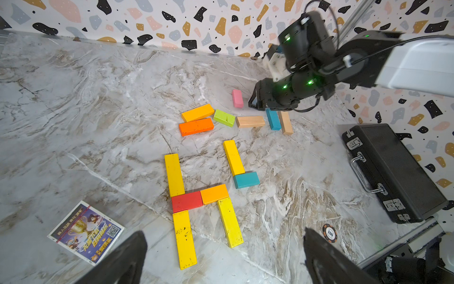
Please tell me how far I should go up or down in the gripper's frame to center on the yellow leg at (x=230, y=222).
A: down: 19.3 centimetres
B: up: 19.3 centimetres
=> A
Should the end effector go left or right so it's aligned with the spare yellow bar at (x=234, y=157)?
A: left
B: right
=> B
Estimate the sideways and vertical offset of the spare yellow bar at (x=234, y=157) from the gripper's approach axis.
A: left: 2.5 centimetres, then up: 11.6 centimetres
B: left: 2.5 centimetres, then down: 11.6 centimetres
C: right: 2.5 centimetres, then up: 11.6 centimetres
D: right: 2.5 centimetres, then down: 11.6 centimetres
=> D
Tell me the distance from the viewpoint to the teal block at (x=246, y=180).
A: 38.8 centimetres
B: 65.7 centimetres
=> A
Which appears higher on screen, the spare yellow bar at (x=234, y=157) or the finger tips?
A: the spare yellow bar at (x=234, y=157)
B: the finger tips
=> A
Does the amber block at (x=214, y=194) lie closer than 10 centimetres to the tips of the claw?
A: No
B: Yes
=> A
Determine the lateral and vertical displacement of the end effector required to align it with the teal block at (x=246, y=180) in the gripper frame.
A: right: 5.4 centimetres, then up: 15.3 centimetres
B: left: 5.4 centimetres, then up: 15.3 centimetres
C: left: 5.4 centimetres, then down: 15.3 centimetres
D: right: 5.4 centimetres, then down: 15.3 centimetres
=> D
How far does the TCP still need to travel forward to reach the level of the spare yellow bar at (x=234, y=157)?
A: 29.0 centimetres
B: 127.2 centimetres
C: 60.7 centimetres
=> A
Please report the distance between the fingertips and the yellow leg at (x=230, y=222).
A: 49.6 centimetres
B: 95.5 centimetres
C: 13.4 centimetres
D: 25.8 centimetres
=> D
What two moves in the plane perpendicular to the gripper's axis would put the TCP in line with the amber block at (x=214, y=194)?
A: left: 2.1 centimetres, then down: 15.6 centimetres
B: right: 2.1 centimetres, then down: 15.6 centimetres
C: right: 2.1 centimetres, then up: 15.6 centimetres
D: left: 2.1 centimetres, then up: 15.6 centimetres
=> A
